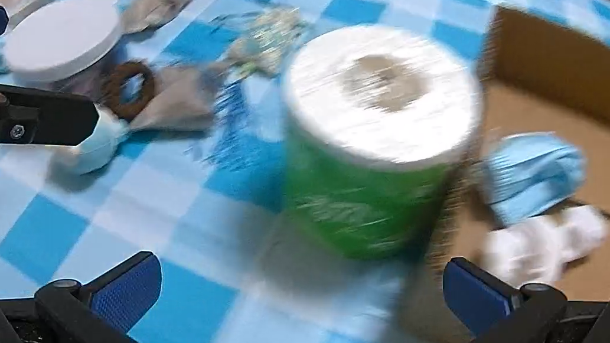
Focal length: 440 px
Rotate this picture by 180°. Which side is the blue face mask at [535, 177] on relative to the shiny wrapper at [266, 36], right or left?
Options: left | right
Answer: left
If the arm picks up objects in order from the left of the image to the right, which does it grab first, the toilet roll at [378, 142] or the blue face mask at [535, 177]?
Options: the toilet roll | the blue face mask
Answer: the toilet roll
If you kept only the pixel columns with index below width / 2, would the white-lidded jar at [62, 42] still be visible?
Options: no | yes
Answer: yes
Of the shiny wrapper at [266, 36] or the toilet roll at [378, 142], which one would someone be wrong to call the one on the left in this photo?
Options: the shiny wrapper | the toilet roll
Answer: the toilet roll
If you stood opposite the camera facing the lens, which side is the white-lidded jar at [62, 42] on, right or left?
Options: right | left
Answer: right
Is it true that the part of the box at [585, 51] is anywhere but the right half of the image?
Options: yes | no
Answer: no
